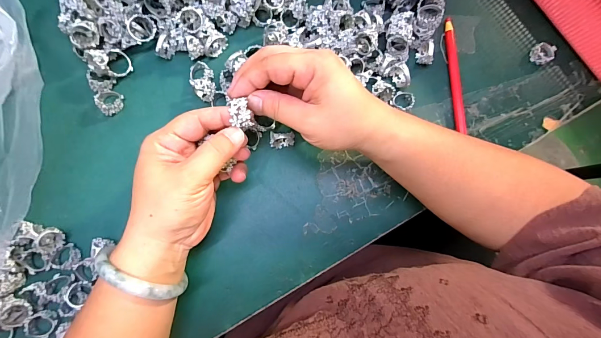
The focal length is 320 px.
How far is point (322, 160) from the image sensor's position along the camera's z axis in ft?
1.030

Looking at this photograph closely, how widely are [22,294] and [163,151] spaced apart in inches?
7.48

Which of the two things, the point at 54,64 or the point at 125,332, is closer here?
the point at 125,332

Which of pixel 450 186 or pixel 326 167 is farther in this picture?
pixel 326 167

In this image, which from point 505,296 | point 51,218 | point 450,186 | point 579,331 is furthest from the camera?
point 51,218

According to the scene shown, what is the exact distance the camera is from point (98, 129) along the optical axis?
30.5 cm

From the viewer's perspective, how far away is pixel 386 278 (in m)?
0.244

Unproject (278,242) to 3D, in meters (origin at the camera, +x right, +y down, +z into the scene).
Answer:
(-0.021, 0.070, 0.301)

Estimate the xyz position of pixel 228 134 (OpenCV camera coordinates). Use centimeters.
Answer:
(-5.3, -2.5, 23.3)

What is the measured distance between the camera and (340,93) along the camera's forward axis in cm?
22.0

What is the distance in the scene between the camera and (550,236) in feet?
0.800

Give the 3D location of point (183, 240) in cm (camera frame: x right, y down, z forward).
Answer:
(-8.6, 5.3, 23.4)

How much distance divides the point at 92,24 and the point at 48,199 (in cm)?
16.5

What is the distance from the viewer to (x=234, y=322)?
28.6 cm

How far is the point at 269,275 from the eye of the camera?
0.967 ft

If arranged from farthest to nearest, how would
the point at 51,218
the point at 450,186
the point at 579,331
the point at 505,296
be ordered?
1. the point at 51,218
2. the point at 450,186
3. the point at 505,296
4. the point at 579,331

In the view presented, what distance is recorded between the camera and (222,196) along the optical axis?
11.87 inches

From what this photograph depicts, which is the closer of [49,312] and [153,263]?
[153,263]

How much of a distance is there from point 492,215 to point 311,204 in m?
0.156

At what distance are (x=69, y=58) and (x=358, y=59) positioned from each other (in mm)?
287

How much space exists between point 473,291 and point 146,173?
23.3cm

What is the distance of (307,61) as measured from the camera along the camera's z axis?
8.64 inches

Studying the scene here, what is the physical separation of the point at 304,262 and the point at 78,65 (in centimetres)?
29.5
